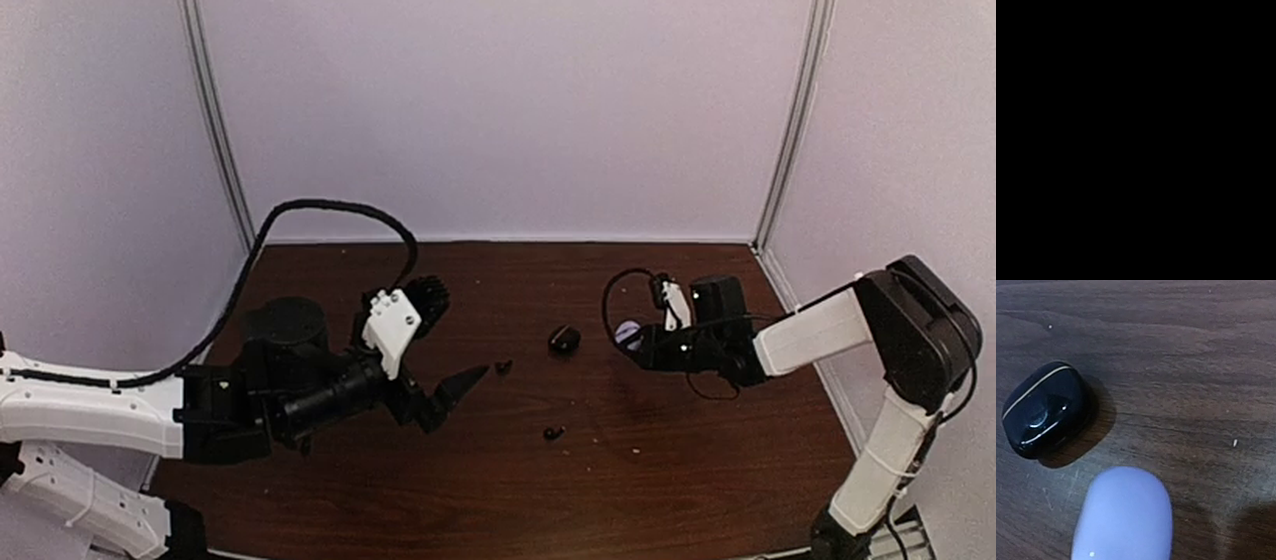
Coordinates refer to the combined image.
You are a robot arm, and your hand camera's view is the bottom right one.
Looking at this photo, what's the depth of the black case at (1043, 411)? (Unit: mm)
~172 mm
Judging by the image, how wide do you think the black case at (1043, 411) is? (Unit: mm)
~52 mm
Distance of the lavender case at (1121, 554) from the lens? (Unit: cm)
~6.5 cm
